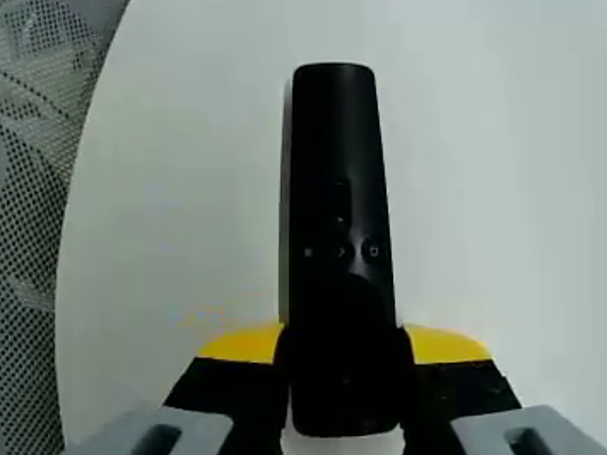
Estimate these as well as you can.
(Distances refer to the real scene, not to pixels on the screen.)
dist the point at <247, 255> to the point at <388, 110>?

91 mm

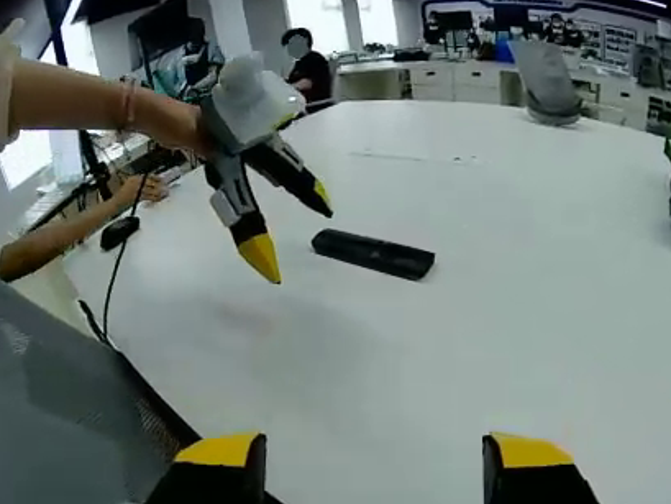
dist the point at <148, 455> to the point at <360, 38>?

6174 mm

